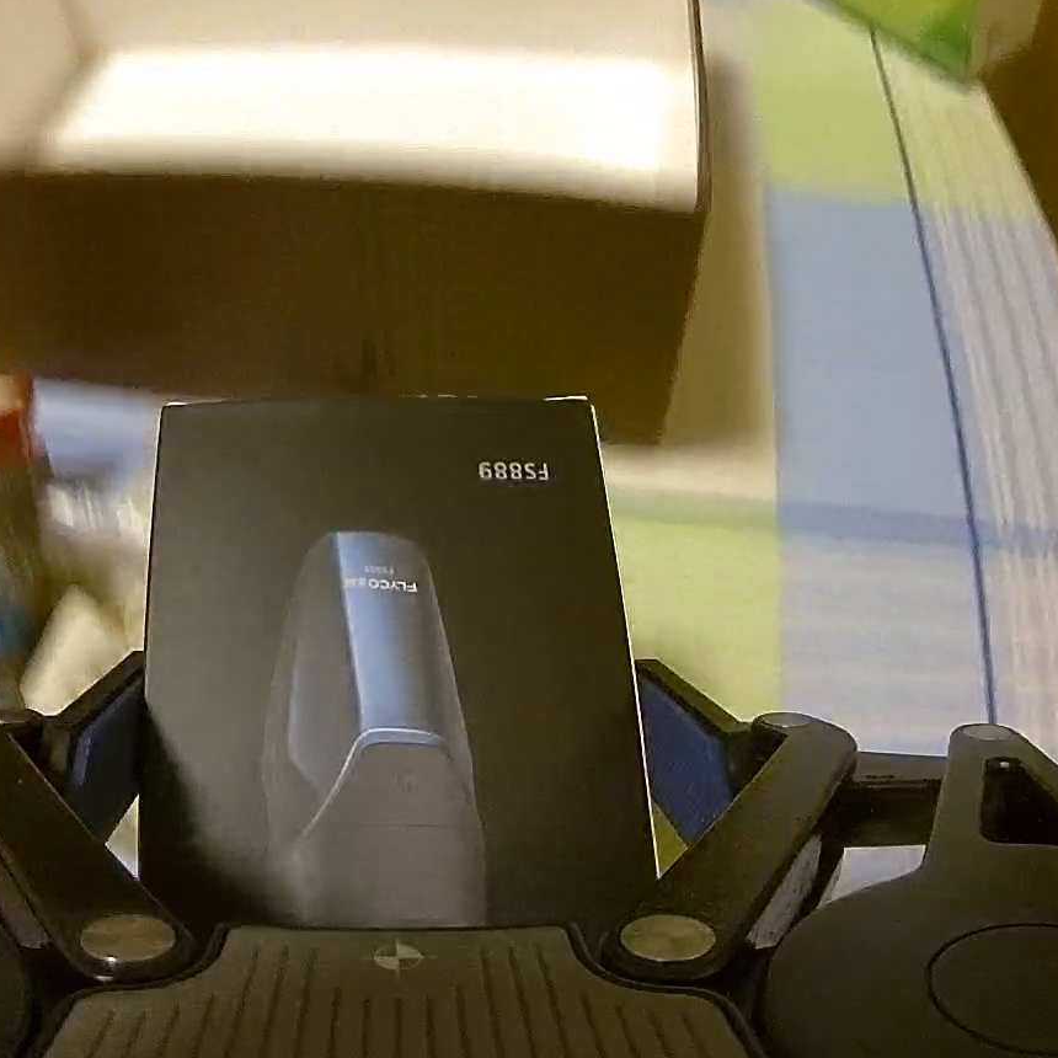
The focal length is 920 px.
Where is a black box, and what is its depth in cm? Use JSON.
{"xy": [395, 692], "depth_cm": 12.0}
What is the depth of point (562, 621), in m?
0.13
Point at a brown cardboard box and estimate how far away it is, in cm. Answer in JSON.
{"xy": [381, 132], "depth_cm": 42.6}
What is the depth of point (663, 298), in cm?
24.6
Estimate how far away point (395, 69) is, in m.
0.46
